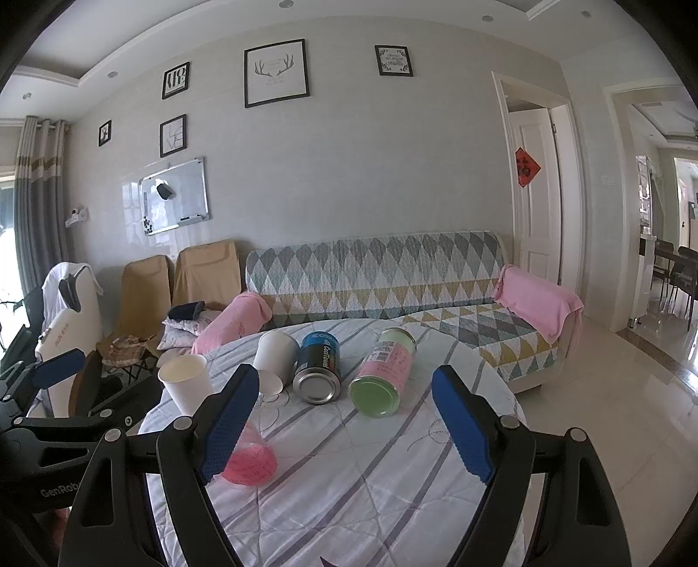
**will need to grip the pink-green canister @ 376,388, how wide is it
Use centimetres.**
about 5.9 centimetres

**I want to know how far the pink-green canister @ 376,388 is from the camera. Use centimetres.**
about 29.7 centimetres

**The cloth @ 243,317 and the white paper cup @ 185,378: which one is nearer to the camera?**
the white paper cup

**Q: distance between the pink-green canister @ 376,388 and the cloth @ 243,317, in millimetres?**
about 1015 millimetres

